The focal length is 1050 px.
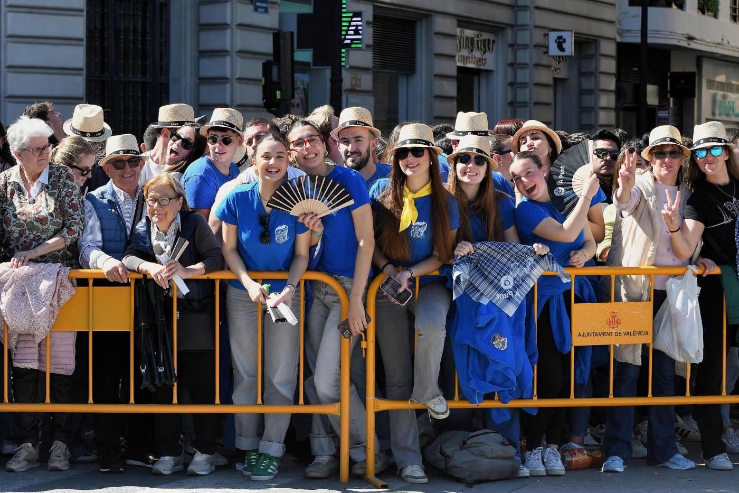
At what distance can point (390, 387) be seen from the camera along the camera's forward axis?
6164 millimetres

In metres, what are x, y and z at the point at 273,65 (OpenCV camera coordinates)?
(-1.21, -2.29, 13.30)

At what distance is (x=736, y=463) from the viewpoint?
6.54m

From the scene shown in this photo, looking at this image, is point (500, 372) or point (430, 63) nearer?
point (500, 372)

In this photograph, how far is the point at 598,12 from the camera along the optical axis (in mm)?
25891

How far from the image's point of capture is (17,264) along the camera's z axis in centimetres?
599

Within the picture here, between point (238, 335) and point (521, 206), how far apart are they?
1.85m

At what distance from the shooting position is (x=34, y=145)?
613 centimetres

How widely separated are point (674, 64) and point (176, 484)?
2731 cm

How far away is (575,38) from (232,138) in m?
19.7

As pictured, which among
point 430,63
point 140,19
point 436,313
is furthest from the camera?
point 430,63

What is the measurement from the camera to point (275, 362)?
604 cm

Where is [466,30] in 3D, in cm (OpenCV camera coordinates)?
(206, -456, 2217)

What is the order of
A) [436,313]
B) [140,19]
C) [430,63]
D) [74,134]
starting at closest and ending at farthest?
[436,313], [74,134], [140,19], [430,63]

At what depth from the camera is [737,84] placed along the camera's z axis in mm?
34250

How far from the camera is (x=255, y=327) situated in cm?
609

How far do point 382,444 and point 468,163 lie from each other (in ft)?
5.87

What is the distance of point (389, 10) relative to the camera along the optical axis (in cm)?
2000

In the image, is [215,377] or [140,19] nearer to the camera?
[215,377]

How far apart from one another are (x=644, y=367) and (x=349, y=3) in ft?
42.7

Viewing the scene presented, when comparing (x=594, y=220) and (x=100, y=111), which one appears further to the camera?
(x=100, y=111)

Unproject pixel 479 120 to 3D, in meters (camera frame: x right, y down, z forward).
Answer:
(0.75, -0.86, 7.18)

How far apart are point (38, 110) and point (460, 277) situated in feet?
13.7
